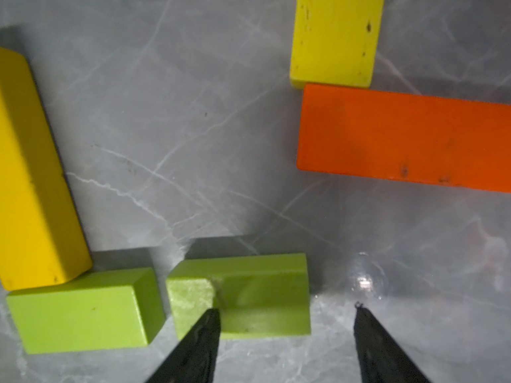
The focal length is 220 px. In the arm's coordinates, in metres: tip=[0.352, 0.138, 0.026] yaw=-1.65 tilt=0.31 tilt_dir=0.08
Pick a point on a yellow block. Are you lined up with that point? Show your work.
Yellow block: pixel (335, 41)
Spot straight below the gripper: (278, 323)
Offset right in the image ≈ 0.019 m
Offset up in the image ≈ 0.103 m
Image right, in the arm's axes = (cos(yaw), sin(yaw)) = (cos(-1.65), sin(-1.65)) = (-0.079, -0.997)
Image up, in the arm's axes = (-sin(yaw), cos(yaw)) = (0.997, -0.079)
Move = offset right × image right + offset up × image up = 0.019 × (-0.079, -0.997) + 0.103 × (0.997, -0.079) = (0.101, -0.027) m
Goal = tip + move = (0.352, 0.138) + (0.101, -0.027) = (0.453, 0.111) m
Length of the move = √(0.101² + (-0.027)²) = 0.105 m
Lined up (within 0.02 m)? 0.105 ≥ 0.02, so no
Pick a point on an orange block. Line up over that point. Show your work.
Orange block: pixel (424, 137)
Spot straight below the gripper: (278, 323)
Offset right in the image ≈ 0.052 m
Offset up in the image ≈ 0.072 m
Image right, in the arm's axes = (cos(yaw), sin(yaw)) = (cos(-1.65), sin(-1.65)) = (-0.079, -0.997)
Image up, in the arm's axes = (-sin(yaw), cos(yaw)) = (0.997, -0.079)
Move = offset right × image right + offset up × image up = 0.052 × (-0.079, -0.997) + 0.072 × (0.997, -0.079) = (0.068, -0.058) m
Goal = tip + move = (0.352, 0.138) + (0.068, -0.058) = (0.420, 0.080) m
Length of the move = √(0.068² + (-0.058)²) = 0.089 m
Lined up to begin with (within 0.02 m)? 0.089 ≥ 0.02, so no
